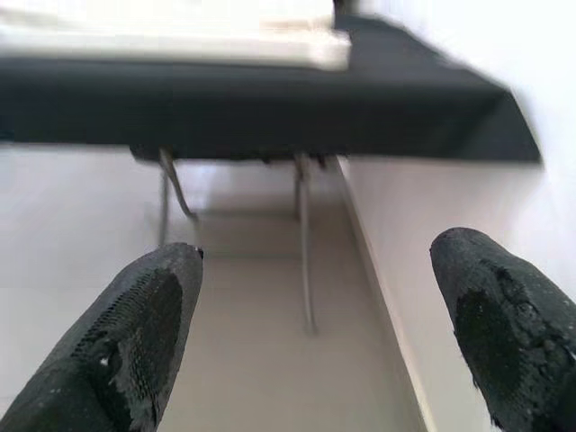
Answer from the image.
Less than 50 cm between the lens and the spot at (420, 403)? no
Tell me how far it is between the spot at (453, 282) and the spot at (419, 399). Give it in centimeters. 82.9 cm
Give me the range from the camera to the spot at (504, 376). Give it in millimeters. 69 mm
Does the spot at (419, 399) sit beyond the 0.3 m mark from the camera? yes
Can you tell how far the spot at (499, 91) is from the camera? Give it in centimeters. 44.9 cm
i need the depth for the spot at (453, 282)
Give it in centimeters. 8.7 cm
